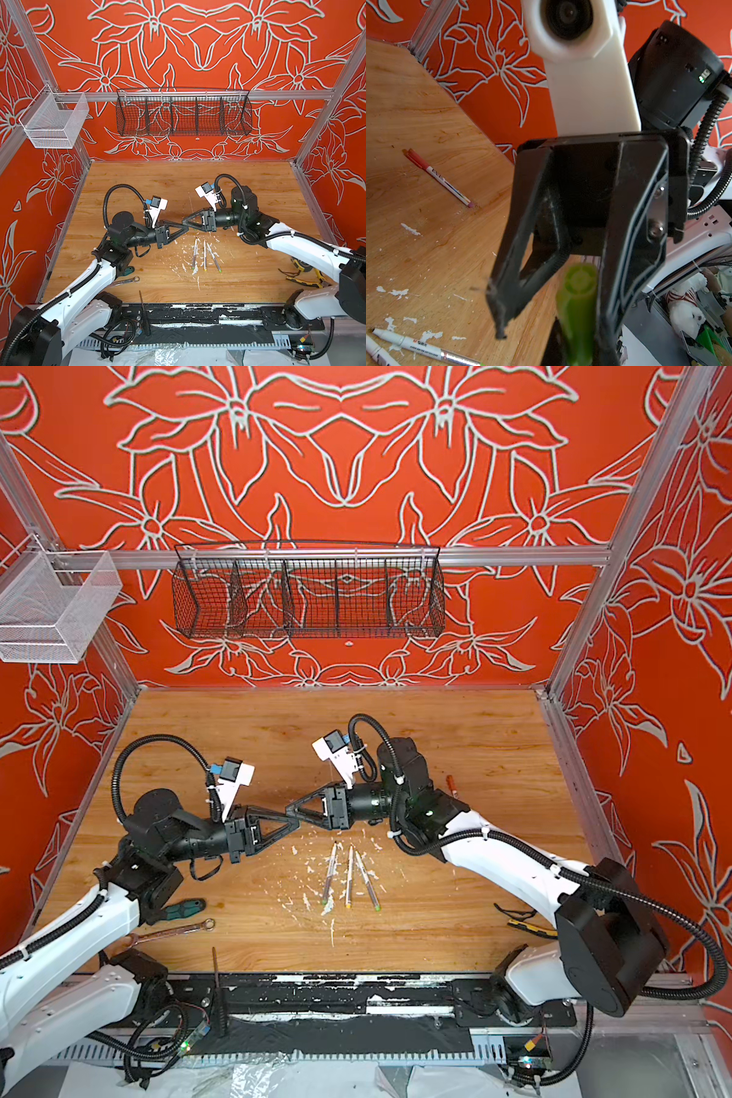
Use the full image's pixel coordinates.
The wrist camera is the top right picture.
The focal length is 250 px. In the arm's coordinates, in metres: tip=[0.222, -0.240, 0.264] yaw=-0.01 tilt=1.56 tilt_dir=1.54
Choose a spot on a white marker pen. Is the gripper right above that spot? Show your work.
White marker pen: pixel (426, 349)
Going straight down, the gripper lands at: (572, 333)
Error right in the picture ≈ 0.006 m, after correcting for the viewing angle (in raw pixels, the point is left of the landing spot)
Error up in the picture ≈ 0.106 m, after correcting for the viewing angle (in raw pixels, the point is below the landing spot)
Picture right, in the arm's axes = (cos(yaw), sin(yaw)) = (cos(-0.01), sin(-0.01)) = (1.000, -0.010)
Picture up, in the arm's axes = (-sin(yaw), cos(yaw)) = (0.010, 1.000)
Move = error right · picture right + error up · picture up = 0.006 · (1.000, -0.010) + 0.106 · (0.010, 1.000) = (0.007, 0.106) m
Goal = tip + move = (0.222, -0.240) + (0.007, 0.106) = (0.229, -0.134) m
Length of the move = √(0.007² + 0.106²) = 0.106 m
Lined up (within 0.02 m)? 0.106 ≥ 0.02, so no
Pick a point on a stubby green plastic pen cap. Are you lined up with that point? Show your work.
Stubby green plastic pen cap: pixel (575, 322)
Going straight down, the gripper lands at: (572, 333)
Error right in the picture ≈ -0.012 m
Error up in the picture ≈ -0.009 m, after correcting for the viewing angle (in raw pixels, the point is above the landing spot)
Picture right, in the arm's axes = (cos(yaw), sin(yaw)) = (cos(-0.01), sin(-0.01)) = (1.000, -0.010)
Picture up, in the arm's axes = (-sin(yaw), cos(yaw)) = (0.010, 1.000)
Move = error right · picture right + error up · picture up = -0.012 · (1.000, -0.010) + (-0.009) · (0.010, 1.000) = (-0.012, -0.009) m
Goal = tip + move = (0.222, -0.240) + (-0.012, -0.009) = (0.210, -0.249) m
Length of the move = √((-0.012)² + (-0.009)²) = 0.015 m
Lined up (within 0.02 m)? 0.015 < 0.02, so yes
